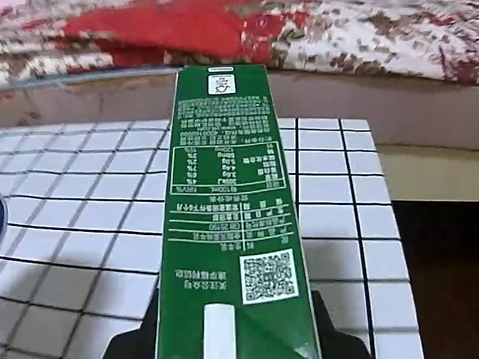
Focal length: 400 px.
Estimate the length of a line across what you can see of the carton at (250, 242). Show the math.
Physical span ~ 3.6 cm
Opposite edges: (163, 246), (300, 241)
Span in the image = sqrt((300 - 163)**2 + (246 - 241)**2) = 137 px
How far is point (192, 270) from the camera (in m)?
0.10
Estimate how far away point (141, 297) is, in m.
0.25
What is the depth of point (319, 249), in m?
0.27
